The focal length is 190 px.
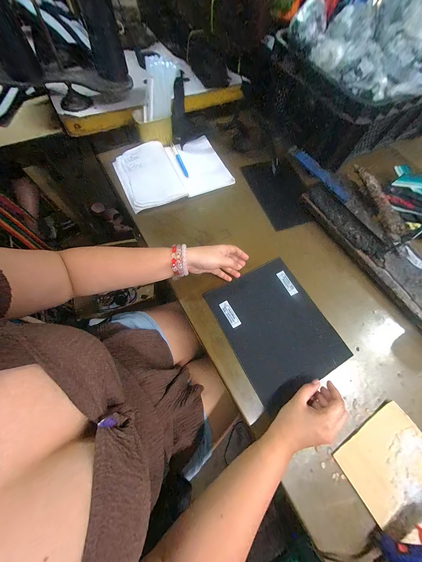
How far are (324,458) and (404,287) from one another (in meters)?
0.387

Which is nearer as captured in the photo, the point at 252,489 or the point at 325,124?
the point at 252,489

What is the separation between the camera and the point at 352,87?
0.426 m

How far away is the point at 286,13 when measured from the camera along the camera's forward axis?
0.553 meters

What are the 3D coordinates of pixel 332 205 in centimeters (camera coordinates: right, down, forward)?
(30.8, -19.0, 48.7)

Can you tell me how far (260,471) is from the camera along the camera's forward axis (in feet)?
0.902

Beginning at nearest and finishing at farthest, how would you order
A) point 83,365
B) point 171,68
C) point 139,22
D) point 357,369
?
1. point 83,365
2. point 357,369
3. point 171,68
4. point 139,22

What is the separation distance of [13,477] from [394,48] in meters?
0.927

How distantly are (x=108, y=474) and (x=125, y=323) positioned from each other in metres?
0.322

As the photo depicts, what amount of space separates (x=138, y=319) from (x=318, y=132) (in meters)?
0.703

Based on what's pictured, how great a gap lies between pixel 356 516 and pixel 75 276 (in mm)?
585

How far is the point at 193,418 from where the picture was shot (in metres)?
0.391

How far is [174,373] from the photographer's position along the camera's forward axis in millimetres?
399

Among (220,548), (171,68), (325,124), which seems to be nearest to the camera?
(220,548)

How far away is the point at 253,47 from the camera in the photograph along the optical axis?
0.586m

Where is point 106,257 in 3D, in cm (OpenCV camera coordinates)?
(-17.6, -4.0, 32.5)

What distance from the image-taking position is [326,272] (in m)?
0.475

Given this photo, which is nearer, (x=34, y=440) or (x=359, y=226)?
(x=34, y=440)

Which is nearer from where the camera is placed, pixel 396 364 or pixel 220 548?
pixel 220 548

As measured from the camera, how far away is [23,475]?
132 millimetres

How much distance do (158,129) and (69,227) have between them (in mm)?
651

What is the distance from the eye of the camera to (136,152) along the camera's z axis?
56.3 cm

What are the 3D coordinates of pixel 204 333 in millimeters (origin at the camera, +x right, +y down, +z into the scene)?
(-14, 111, 405)
